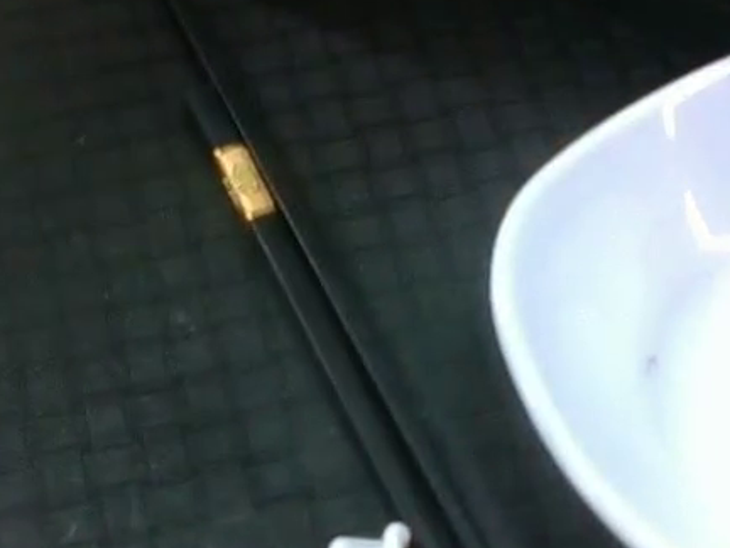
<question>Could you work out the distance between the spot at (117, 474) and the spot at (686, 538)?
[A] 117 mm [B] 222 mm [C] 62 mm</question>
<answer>[A] 117 mm</answer>
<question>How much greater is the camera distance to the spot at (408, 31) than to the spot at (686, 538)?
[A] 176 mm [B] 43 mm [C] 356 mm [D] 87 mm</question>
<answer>[D] 87 mm</answer>
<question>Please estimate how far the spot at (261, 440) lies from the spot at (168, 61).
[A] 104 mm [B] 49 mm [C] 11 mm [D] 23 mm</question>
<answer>[A] 104 mm</answer>
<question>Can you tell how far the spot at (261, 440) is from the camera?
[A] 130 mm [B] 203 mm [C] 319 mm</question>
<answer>[C] 319 mm</answer>
